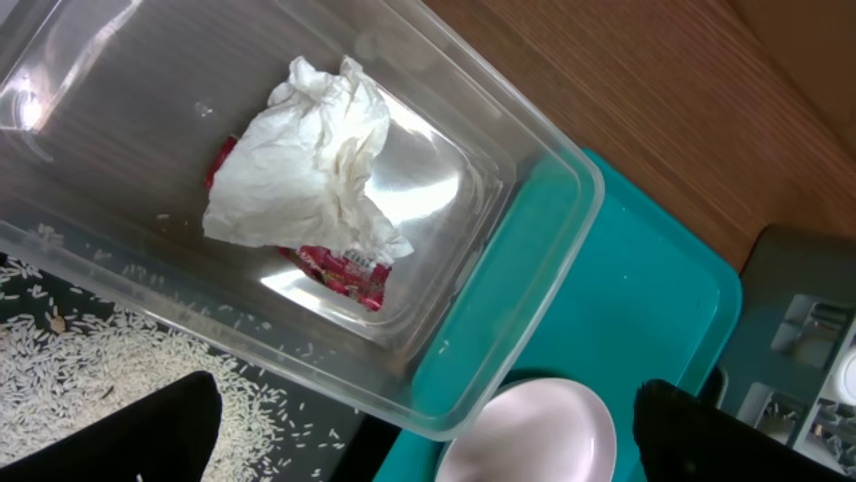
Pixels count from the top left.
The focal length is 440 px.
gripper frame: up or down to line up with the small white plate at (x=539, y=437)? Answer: down
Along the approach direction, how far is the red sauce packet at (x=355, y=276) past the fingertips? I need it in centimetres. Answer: 16.8
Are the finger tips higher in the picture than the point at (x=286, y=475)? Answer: yes
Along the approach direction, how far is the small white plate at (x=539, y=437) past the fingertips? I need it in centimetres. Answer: 20.9
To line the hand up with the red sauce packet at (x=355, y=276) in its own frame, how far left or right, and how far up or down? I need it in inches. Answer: 1.9 left, 2.7 down
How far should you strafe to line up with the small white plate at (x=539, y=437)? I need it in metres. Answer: 0.101 right
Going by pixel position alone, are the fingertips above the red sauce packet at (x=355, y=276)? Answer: no
